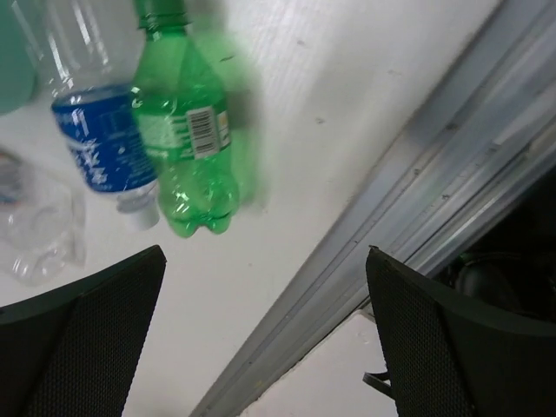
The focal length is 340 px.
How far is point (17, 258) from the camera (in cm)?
47.9
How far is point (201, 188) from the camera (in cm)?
23.8
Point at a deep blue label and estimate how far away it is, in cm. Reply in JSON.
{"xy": [105, 145], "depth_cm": 23.7}
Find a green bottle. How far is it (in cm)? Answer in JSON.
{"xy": [180, 112], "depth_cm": 20.4}
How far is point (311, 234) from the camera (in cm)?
28.9
